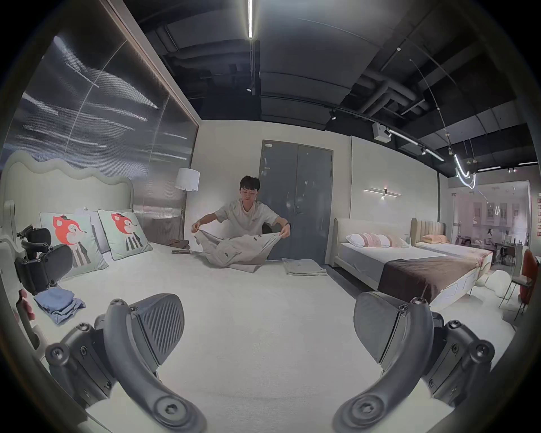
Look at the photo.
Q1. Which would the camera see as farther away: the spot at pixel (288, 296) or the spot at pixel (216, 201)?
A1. the spot at pixel (216, 201)

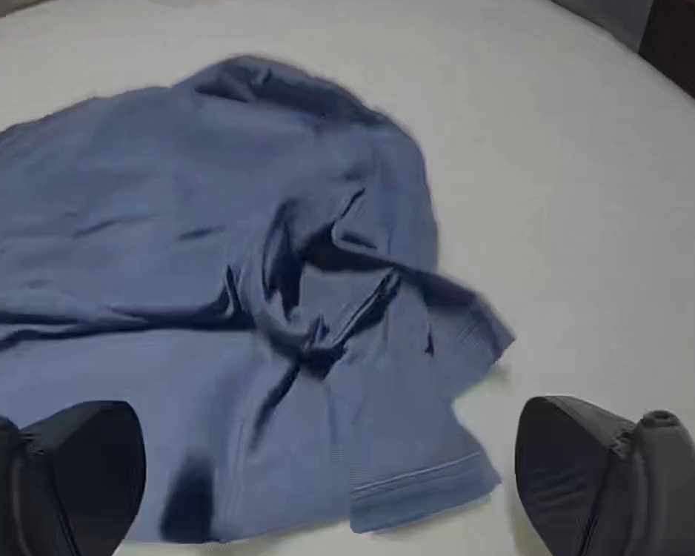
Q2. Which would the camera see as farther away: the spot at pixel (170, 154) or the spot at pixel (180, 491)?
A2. the spot at pixel (170, 154)

